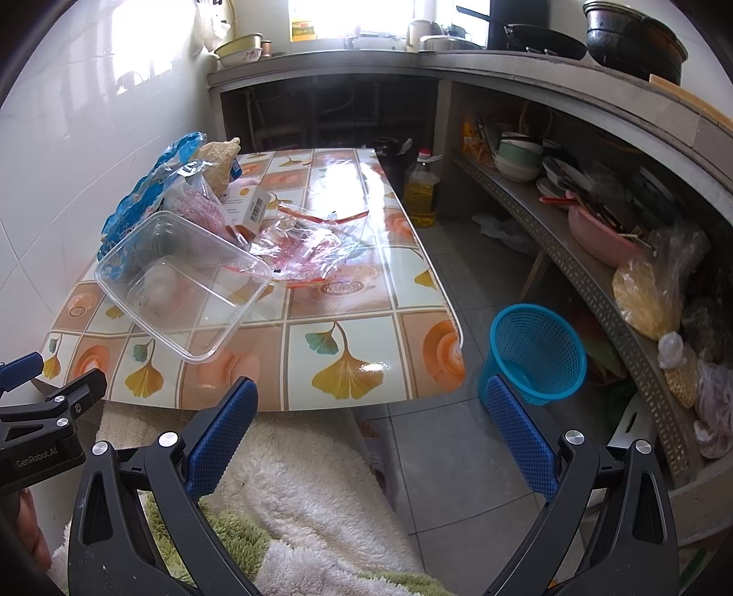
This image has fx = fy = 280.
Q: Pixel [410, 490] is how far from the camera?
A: 52.1 cm
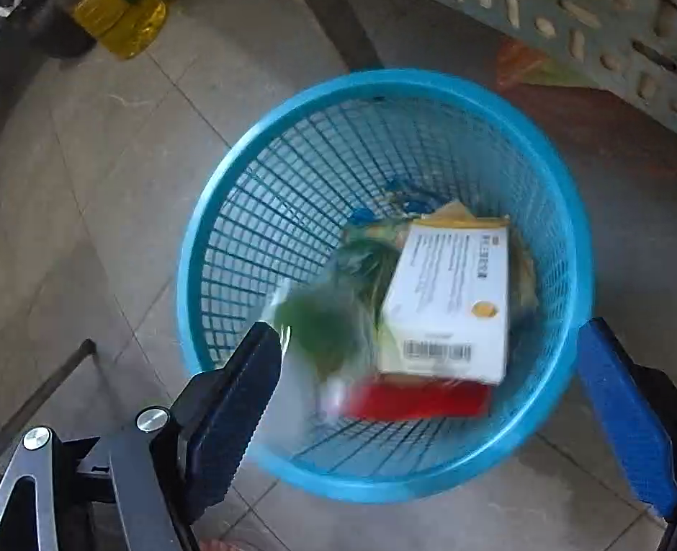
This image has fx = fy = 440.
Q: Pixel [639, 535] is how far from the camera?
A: 30.3 cm
